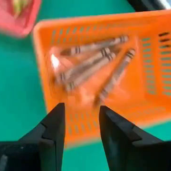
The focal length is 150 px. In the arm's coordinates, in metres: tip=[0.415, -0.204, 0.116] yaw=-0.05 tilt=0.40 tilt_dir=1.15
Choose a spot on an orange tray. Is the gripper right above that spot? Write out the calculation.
Orange tray: at (162, 71)
Spot straight below the gripper: (65, 101)
Error right in the picture ≈ 0.109 m
Error up in the picture ≈ 0.037 m
Picture right, in the arm's axes = (cos(yaw), sin(yaw)) = (cos(-0.05), sin(-0.05)) = (0.999, -0.050)
Picture up, in the arm's axes = (-sin(yaw), cos(yaw)) = (0.050, 0.999)
Move = error right × picture right + error up × picture up = 0.109 × (0.999, -0.050) + 0.037 × (0.050, 0.999) = (0.111, 0.032) m
Target = tip + move = (0.415, -0.204) + (0.111, 0.032) = (0.526, -0.172) m
Length of the move = √(0.111² + 0.032²) = 0.116 m
Lined up (within 0.02 m)? 0.116 ≥ 0.02, so no
